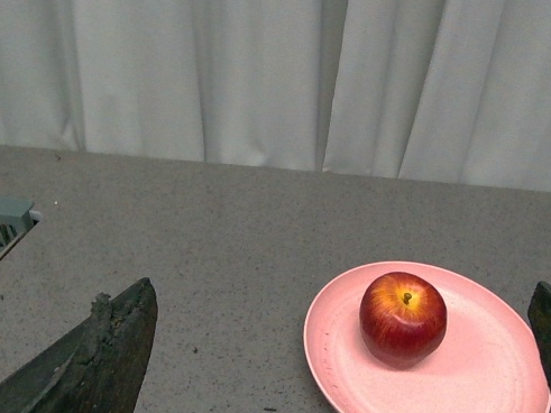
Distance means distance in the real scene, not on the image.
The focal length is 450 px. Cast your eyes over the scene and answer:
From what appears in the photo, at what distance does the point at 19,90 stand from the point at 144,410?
0.604 metres

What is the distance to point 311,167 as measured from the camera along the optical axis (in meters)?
0.756

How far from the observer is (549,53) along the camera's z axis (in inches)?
23.86

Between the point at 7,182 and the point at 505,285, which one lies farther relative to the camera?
the point at 7,182

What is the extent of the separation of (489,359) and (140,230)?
442 millimetres

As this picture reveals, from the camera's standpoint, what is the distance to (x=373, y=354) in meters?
0.406

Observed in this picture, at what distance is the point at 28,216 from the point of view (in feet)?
2.036

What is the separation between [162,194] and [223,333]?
293mm

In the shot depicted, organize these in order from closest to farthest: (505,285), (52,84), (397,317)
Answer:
1. (397,317)
2. (505,285)
3. (52,84)

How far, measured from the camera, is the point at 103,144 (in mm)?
788

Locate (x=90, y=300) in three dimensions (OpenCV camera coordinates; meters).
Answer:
(-0.199, 0.101, 0.489)

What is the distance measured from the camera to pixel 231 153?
769mm

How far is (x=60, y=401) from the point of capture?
2.61 inches

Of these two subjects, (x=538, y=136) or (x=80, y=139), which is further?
(x=80, y=139)

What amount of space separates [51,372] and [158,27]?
67.7cm

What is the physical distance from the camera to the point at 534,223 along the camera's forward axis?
2.105ft

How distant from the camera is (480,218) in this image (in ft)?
2.124

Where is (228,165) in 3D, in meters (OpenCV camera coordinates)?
(-0.079, -0.069, 0.767)

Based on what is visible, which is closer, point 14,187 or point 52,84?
point 14,187

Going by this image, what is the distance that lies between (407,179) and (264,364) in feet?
1.433

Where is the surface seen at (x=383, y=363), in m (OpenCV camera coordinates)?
(0.102, 0.148, 0.415)

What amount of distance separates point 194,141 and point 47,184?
0.234 meters

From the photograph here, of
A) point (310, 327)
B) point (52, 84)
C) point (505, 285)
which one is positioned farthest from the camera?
point (52, 84)
